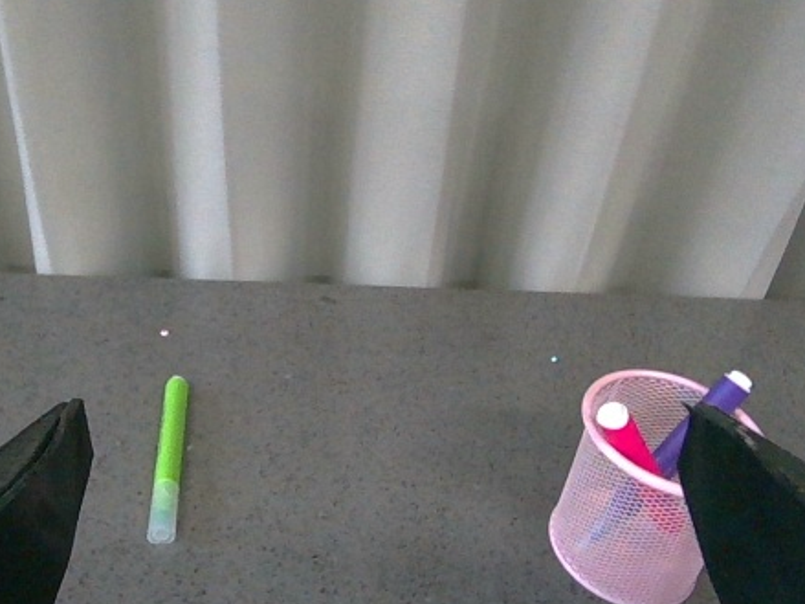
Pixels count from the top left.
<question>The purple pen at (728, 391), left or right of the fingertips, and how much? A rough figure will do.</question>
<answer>My estimate is 7 in to the right.</answer>
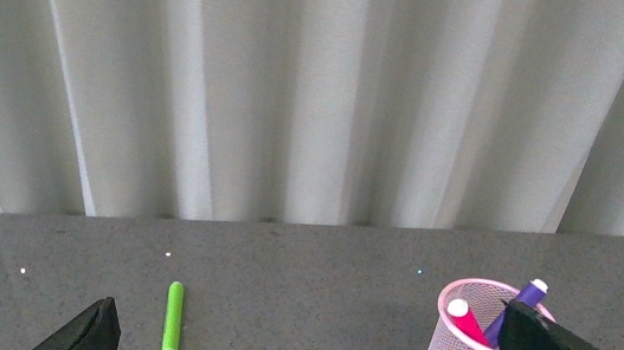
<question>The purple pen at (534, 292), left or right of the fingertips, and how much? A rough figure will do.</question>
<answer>My estimate is 7 in to the right.</answer>
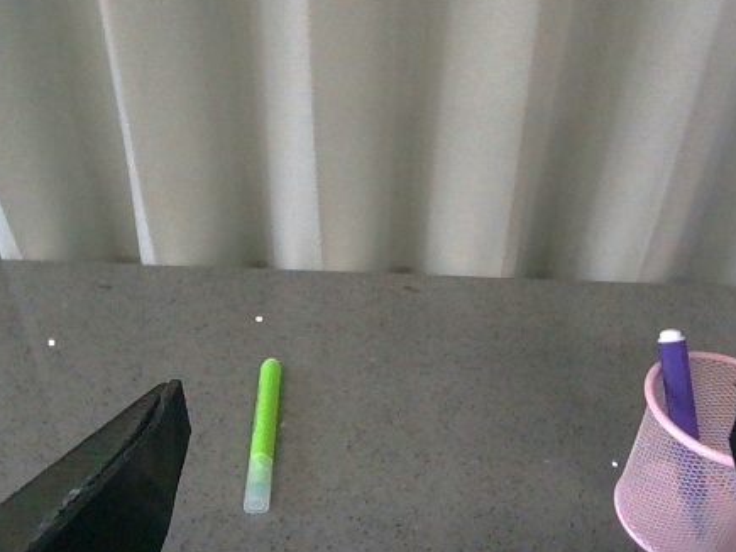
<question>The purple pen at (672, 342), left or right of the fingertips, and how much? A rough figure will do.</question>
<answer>My estimate is 6 in to the right.</answer>
